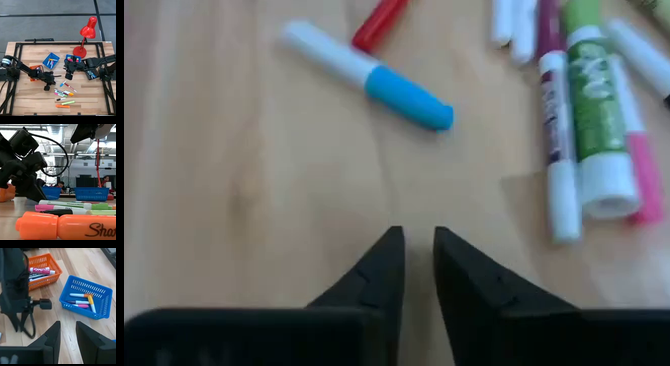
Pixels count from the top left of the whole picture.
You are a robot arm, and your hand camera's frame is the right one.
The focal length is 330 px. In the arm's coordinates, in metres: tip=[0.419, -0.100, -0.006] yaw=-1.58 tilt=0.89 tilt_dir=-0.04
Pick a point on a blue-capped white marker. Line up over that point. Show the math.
Blue-capped white marker: at (366, 75)
Going straight down, the gripper lands at: (419, 247)
Offset right in the picture ≈ -0.020 m
Offset up in the picture ≈ 0.067 m
Picture right, in the arm's axes = (cos(yaw), sin(yaw)) = (cos(-1.58), sin(-1.58)) = (-0.009, -1.000)
Picture up, in the arm's axes = (-sin(yaw), cos(yaw)) = (1.000, -0.009)
Move = offset right × picture right + offset up × picture up = -0.020 × (-0.009, -1.000) + 0.067 × (1.000, -0.009) = (0.067, 0.019) m
Goal = tip + move = (0.419, -0.100) + (0.067, 0.019) = (0.486, -0.081) m
Length of the move = √(0.067² + 0.019²) = 0.070 m
Lined up to begin with (within 0.02 m)? 0.070 ≥ 0.02, so no
